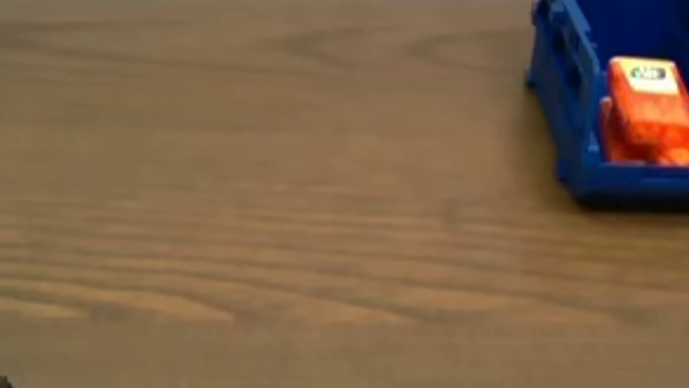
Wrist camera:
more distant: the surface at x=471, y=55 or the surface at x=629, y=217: The surface at x=471, y=55.
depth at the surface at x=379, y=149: 42 centimeters.
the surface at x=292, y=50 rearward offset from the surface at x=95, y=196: 13 centimeters.
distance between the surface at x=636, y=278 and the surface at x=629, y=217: 4 centimeters.
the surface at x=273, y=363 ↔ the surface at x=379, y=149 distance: 16 centimeters.
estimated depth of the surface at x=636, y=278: 34 centimeters.
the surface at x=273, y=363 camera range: 30 centimeters.
